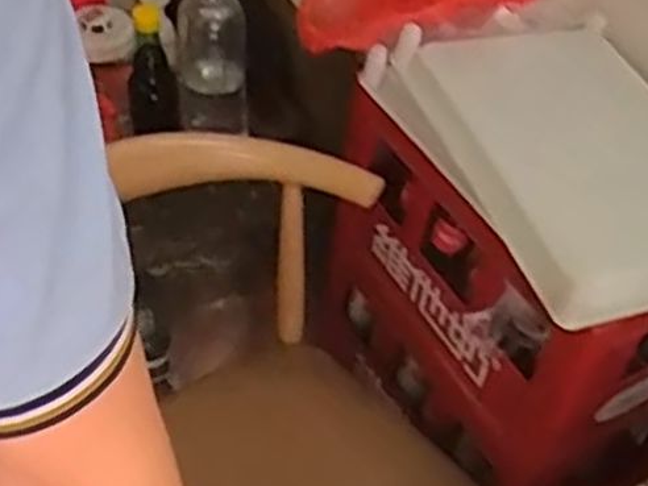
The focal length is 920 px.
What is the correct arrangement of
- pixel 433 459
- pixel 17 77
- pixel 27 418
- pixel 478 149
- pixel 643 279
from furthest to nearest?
pixel 433 459, pixel 478 149, pixel 643 279, pixel 27 418, pixel 17 77

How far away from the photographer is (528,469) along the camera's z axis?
3.367 ft

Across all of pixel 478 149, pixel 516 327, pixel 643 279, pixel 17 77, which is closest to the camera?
pixel 17 77

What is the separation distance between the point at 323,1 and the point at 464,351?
41.3 centimetres

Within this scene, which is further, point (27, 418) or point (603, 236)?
point (603, 236)

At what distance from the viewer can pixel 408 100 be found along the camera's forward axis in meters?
0.949

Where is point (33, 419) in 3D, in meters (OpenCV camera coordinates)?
(-0.094, 0.057, 0.297)

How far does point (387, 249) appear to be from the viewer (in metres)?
1.091

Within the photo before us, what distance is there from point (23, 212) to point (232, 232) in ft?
3.068

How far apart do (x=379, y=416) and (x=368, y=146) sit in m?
0.326

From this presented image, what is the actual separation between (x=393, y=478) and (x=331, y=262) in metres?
0.325

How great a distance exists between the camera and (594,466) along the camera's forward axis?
1.011 m

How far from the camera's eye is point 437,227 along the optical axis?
1015 millimetres

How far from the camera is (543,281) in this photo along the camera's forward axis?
0.783 m

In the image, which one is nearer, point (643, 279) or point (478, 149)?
point (643, 279)

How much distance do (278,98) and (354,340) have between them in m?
0.388

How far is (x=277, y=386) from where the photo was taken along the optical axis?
44.44 inches

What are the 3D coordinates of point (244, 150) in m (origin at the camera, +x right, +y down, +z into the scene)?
(-0.082, -0.095, 0.956)

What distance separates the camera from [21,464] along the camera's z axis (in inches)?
12.63

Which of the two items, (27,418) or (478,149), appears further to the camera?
(478,149)

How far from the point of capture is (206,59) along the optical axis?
4.000ft

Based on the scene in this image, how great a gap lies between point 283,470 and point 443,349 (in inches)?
9.06

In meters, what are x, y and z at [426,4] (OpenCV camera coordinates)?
(0.109, -0.254, 0.987)
